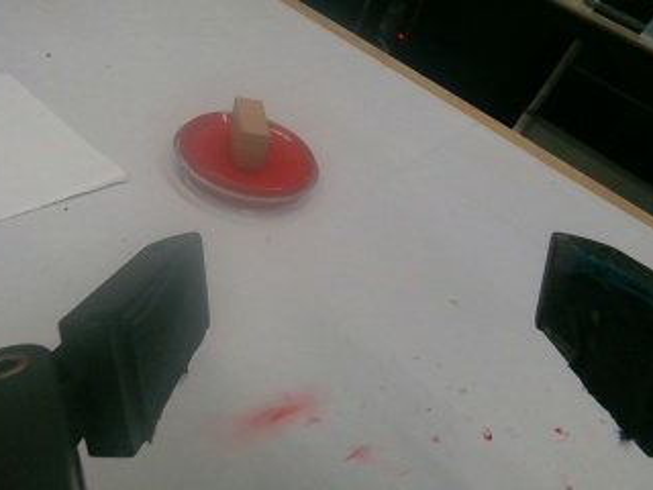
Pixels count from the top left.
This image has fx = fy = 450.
The maximum extent of the small wooden stamp block @ 249,133 is roughly 3.9 cm.
A gripper closing on the small wooden stamp block @ 249,133 needs an opening of about 1.8 cm.
The range from the camera to the small wooden stamp block @ 249,133 is 21.7 cm.
